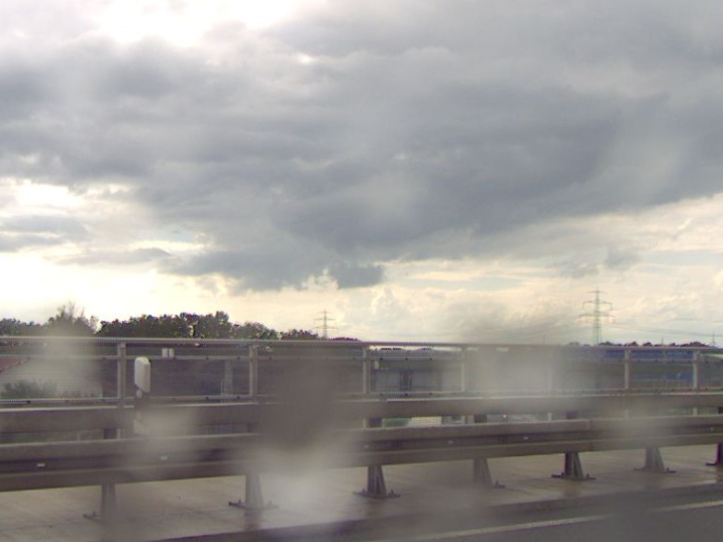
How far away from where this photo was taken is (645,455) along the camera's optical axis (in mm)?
11648

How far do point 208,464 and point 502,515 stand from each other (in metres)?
2.41

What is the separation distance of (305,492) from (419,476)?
1441mm

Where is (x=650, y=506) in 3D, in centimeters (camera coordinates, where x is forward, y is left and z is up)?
(908, -240, -194)

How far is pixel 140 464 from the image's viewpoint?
7.06m

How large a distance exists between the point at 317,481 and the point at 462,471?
1.73 m

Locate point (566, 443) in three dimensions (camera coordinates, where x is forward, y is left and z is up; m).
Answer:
(10.79, -2.04, -1.72)

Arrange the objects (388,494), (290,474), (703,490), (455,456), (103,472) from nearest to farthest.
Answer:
1. (103,472)
2. (388,494)
3. (290,474)
4. (703,490)
5. (455,456)

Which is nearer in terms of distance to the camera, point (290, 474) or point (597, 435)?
point (290, 474)

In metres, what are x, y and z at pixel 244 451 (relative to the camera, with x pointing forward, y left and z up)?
(7.74, 0.92, -1.36)

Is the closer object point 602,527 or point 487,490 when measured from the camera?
point 602,527

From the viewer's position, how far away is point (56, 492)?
7843 millimetres

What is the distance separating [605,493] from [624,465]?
54.4 inches

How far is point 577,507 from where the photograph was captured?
345 inches

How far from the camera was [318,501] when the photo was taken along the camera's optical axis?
26.3 ft

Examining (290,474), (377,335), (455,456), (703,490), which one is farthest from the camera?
(377,335)

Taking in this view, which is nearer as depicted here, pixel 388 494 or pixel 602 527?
pixel 602 527

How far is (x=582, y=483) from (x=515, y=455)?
1.76 meters

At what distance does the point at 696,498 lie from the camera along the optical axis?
9604 millimetres

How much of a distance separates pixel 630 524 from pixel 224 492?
3.11m

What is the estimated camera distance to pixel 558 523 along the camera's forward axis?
8010mm

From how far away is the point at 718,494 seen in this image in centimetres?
986

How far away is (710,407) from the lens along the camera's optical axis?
11776mm
